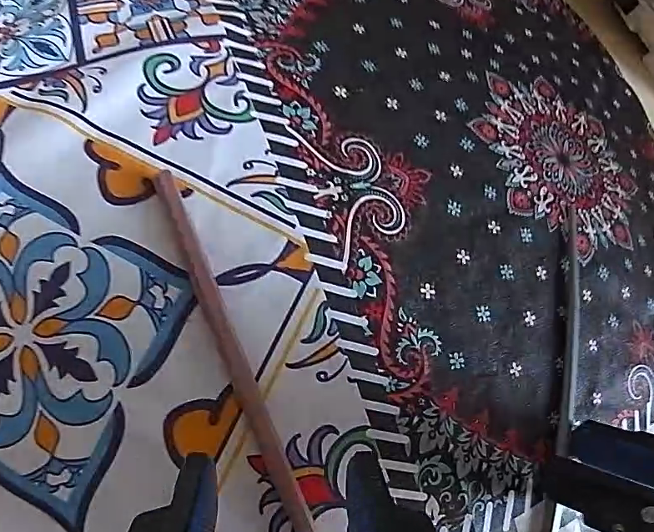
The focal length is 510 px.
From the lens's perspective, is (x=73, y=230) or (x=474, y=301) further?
(x=474, y=301)

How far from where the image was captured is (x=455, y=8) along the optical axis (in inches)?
10.12

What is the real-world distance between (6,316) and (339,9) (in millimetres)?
197

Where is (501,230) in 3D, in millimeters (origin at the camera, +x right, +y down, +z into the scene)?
(72, -16, 203)

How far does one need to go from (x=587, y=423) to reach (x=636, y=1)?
12.44 inches

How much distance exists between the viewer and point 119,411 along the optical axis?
0.447ft

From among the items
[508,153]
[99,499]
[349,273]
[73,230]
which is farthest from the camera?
[508,153]

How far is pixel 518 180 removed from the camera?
0.711 ft

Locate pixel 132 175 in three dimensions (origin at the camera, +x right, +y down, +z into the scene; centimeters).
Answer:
(-6.6, -3.2, 16.5)

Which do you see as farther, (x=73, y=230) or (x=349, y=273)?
(x=349, y=273)

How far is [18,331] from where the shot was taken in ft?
0.444

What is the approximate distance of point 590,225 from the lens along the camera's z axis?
0.222 metres

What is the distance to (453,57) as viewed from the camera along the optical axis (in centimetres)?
23.7

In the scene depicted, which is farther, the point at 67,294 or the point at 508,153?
the point at 508,153

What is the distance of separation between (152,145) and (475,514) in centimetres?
17.1

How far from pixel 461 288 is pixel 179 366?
0.343ft

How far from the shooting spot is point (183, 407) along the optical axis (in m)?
0.143

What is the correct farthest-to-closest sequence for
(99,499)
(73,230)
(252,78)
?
(252,78), (73,230), (99,499)

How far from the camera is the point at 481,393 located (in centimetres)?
17.3

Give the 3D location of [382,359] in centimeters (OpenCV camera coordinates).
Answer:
(1.8, 3.0, 16.6)

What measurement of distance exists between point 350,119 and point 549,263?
0.333 feet

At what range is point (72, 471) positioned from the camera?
126 mm

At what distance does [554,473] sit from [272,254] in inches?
4.85
